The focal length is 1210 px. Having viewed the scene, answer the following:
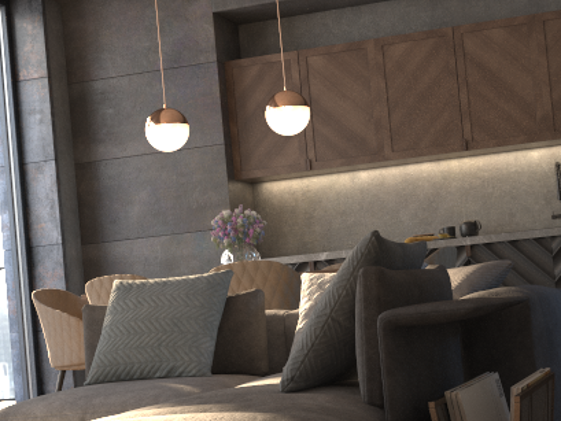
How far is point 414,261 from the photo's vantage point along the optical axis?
348 cm

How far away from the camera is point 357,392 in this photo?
3.18 m

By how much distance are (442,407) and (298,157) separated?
5836mm

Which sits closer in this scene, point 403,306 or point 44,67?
point 403,306

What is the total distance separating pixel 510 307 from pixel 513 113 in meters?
4.67

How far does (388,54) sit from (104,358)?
14.4ft

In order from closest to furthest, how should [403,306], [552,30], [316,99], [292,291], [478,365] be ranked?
[403,306] < [478,365] < [292,291] < [552,30] < [316,99]

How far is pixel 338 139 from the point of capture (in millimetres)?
8562

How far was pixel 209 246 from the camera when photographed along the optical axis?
343 inches

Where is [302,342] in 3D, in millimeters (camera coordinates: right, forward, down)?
(60, 3234, 353)

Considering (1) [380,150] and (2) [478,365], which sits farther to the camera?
(1) [380,150]

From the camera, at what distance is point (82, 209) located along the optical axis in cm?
906

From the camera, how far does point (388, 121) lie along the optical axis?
8.44 m

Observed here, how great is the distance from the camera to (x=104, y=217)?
354 inches

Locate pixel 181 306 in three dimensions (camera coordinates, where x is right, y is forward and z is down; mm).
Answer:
(-377, 4681, 370)

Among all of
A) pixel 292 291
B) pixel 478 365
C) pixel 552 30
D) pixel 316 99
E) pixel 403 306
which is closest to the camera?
pixel 403 306

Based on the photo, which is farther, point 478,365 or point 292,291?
point 292,291

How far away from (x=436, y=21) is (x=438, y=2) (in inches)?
5.4

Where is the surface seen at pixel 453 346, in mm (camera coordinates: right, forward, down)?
(506, 3509, 398)

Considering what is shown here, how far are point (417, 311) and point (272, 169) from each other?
231 inches

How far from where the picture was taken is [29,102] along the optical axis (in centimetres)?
886

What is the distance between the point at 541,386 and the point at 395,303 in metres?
0.44

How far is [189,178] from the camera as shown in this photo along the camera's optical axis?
8779 mm
